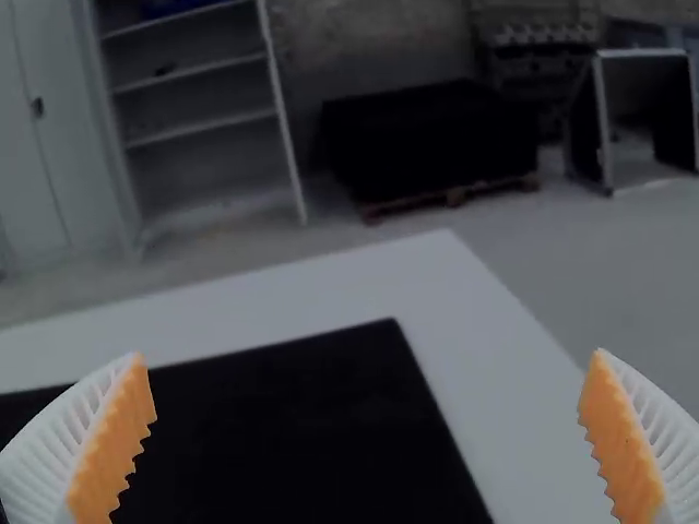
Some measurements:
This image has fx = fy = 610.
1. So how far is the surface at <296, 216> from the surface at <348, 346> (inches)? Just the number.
104.2
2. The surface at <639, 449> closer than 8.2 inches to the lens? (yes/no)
yes
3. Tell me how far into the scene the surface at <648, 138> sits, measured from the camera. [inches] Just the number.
149.0
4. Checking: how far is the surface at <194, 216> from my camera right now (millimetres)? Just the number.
3530
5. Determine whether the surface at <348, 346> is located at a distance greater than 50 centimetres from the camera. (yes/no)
yes
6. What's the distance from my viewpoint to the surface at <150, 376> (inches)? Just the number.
30.1
